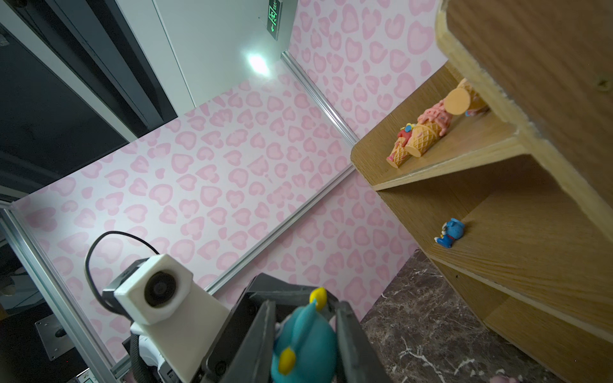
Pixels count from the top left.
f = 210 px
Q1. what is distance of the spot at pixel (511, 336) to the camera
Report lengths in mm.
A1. 335 millimeters

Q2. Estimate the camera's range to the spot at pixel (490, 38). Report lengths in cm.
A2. 10.4 centimeters

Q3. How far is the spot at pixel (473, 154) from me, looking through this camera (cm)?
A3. 14.4 centimeters

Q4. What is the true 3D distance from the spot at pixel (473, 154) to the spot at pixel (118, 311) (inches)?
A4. 9.7 inches

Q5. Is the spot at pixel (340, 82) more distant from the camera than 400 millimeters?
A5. Yes

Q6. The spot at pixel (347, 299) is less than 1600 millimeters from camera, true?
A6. Yes

